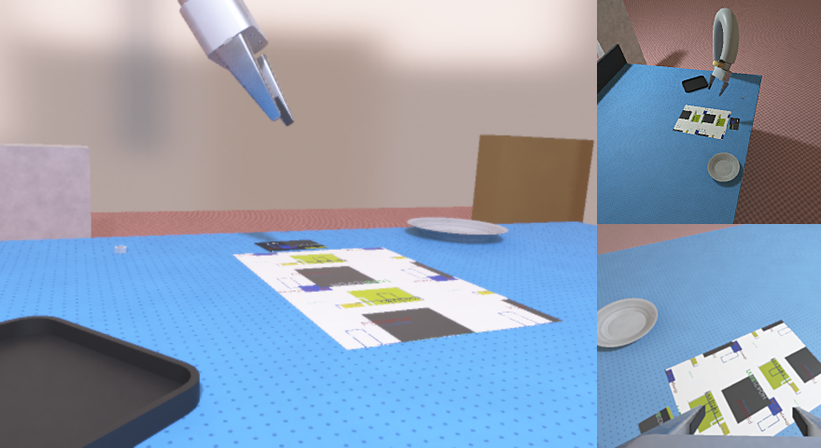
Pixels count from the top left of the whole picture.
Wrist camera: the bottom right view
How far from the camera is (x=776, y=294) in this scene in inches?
18.06

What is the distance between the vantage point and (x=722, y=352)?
0.366 meters

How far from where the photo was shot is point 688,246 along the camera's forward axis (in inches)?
26.63

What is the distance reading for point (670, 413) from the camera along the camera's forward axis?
0.306 metres

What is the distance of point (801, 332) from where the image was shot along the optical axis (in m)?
0.365

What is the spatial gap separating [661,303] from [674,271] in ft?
0.483

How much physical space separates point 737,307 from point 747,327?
2.98 inches

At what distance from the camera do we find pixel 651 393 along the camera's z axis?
1.106 ft

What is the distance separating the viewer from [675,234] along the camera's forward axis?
7.311ft

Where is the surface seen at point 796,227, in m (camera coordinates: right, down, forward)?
(0.388, -0.478, 0.703)

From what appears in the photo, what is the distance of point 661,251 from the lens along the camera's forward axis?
0.669m

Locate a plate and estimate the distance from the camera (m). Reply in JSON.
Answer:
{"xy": [621, 322], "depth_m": 0.463}

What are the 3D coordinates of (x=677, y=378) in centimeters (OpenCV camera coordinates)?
(-5.9, 8.6, 34.7)
